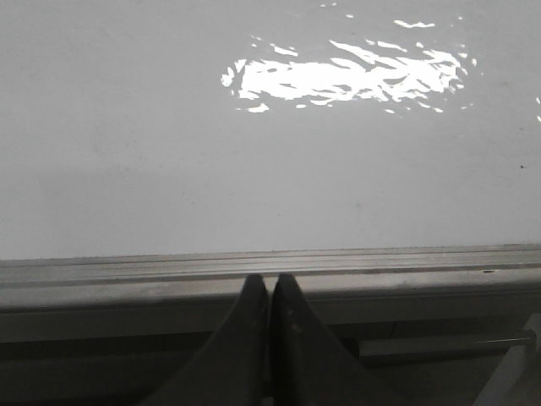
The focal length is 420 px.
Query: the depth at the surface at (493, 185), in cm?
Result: 20.5 cm
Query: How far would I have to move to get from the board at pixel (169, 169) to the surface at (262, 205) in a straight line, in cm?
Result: 4.5 cm
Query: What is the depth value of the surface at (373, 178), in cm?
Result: 19.9 cm
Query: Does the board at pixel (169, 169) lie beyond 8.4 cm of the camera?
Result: yes
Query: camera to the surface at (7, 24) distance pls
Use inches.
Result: 7.4 in
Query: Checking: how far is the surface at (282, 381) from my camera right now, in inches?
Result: 3.5 in
